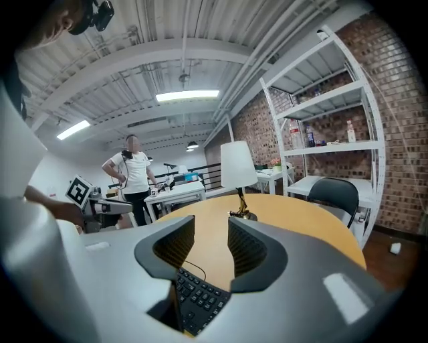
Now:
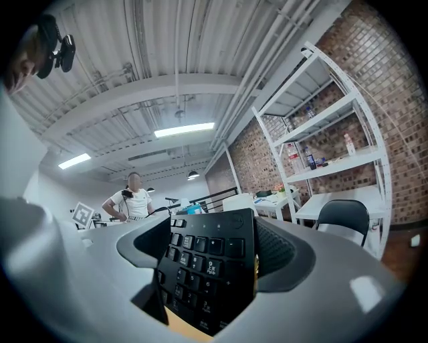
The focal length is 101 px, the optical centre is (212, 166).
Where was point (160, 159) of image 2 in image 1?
[160, 126]
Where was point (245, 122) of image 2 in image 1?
[251, 95]
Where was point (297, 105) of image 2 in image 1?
[306, 85]
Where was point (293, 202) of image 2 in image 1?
[287, 177]
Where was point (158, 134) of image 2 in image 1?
[159, 98]
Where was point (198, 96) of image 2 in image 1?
[205, 61]
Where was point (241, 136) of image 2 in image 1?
[245, 109]
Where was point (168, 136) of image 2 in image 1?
[170, 102]
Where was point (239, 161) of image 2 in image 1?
[240, 135]
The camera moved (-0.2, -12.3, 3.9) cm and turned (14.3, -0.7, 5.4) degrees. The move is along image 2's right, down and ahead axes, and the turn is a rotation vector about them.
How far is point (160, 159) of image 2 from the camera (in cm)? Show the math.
Same point in image 1: (160, 126)
Lens distortion: too large to triangulate
Depth by eye ≈ 339.6 cm
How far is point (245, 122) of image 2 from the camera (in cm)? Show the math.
Same point in image 1: (251, 95)
Lens distortion: too large to triangulate
Depth by eye ≈ 233.8 cm
